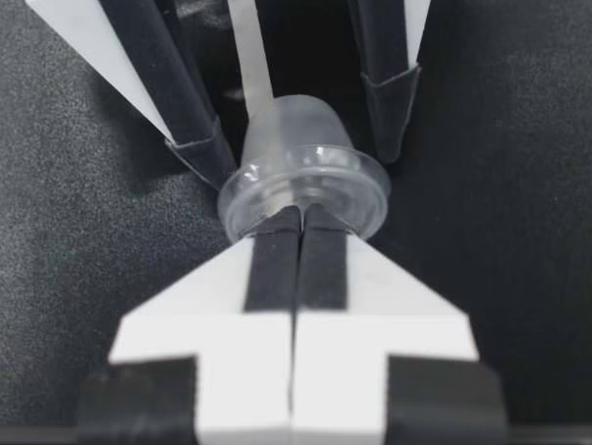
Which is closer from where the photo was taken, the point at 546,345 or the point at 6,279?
the point at 546,345

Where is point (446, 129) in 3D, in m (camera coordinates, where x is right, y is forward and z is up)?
(0.047, 0.197, 0.029)

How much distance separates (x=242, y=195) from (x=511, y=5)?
0.390 ft

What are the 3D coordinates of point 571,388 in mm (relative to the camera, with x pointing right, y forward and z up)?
(76, 172, -46)

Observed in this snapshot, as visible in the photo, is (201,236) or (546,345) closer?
(546,345)

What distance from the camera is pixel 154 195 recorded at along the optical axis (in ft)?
0.685

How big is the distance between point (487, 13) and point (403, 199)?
0.224 feet

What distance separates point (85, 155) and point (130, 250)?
0.127 feet

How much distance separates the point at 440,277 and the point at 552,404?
0.046 meters

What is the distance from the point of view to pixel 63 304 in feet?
0.673

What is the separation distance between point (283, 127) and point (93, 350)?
97 millimetres

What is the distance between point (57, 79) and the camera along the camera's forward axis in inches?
8.91

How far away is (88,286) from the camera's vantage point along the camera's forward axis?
0.205m

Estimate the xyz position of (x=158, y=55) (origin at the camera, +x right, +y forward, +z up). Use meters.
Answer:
(-0.031, 0.143, 0.038)

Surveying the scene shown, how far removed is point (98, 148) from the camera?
21.7 centimetres

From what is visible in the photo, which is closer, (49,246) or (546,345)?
(546,345)

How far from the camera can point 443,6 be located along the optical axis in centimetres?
20.7

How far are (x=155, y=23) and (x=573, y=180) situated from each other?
128mm

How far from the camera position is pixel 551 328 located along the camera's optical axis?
0.177m

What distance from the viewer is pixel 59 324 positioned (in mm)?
204

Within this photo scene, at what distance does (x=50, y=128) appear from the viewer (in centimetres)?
22.2
